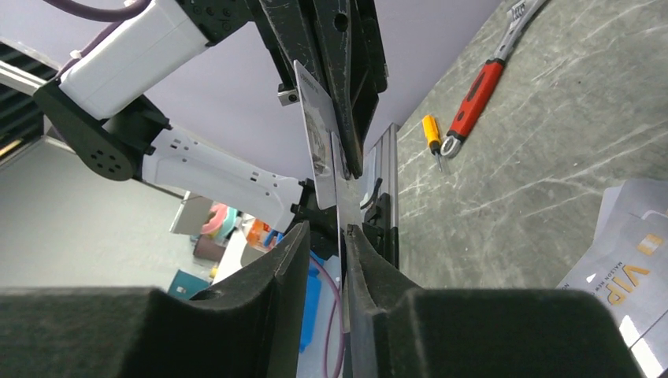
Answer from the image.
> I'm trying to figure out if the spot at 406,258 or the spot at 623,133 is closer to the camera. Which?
the spot at 623,133
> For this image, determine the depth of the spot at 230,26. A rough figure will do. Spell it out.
twenty-eight centimetres
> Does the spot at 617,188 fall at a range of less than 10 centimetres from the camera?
no
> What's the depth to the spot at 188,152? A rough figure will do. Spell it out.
forty-three centimetres
